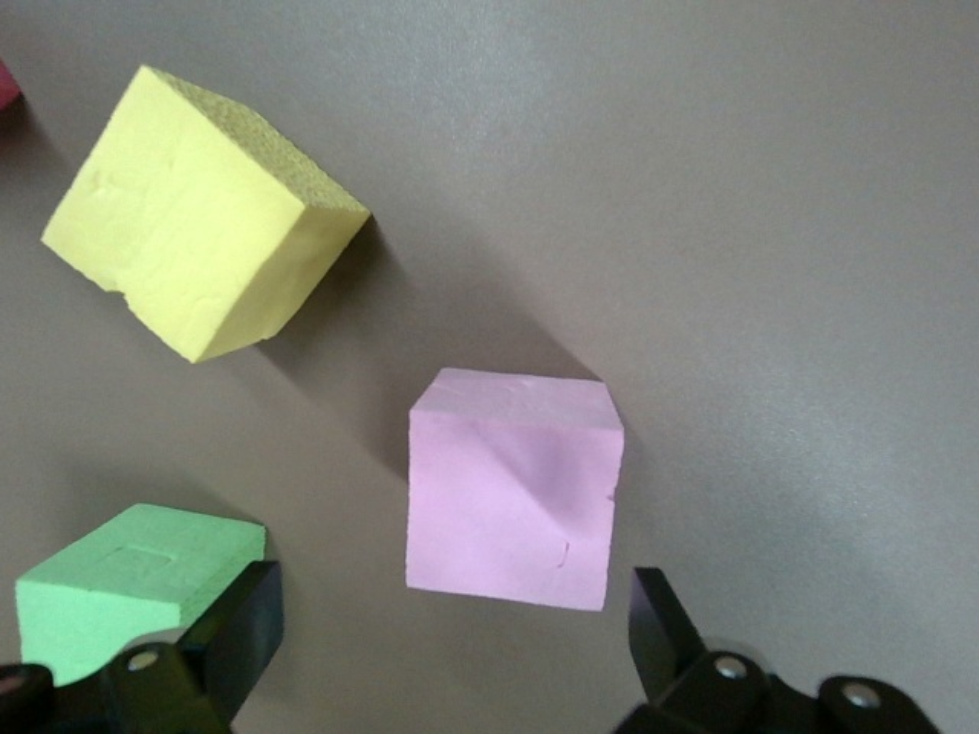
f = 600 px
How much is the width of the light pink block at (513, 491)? around 6.2 cm
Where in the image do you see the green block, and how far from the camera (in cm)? (130, 589), 20.6 cm
